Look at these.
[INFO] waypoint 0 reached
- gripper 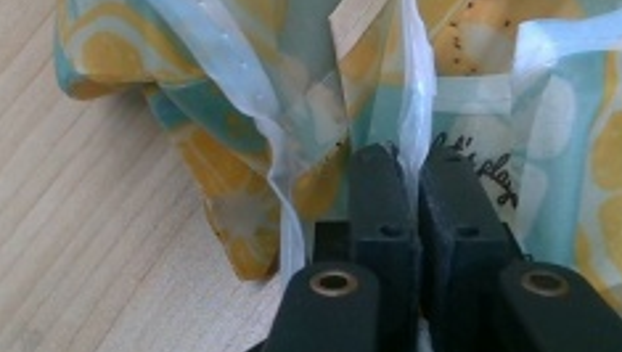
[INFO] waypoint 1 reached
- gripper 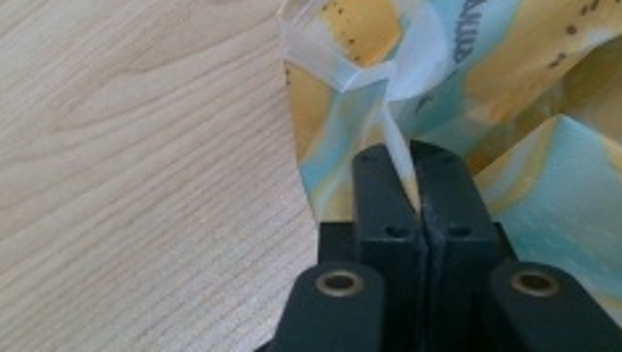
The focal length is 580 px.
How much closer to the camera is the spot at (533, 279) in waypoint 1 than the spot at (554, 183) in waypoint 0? 2.1 cm.
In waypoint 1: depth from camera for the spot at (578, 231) Approximately 9.5 cm.
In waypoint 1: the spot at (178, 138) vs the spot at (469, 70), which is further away The spot at (178, 138).
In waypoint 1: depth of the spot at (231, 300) Approximately 12.9 cm.
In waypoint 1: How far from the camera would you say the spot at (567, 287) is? Approximately 7.0 cm.
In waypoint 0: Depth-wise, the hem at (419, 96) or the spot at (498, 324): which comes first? The spot at (498, 324).
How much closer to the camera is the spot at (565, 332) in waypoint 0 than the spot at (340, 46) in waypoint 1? 6.8 cm.
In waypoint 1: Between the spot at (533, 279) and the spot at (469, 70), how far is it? Approximately 3.9 cm.
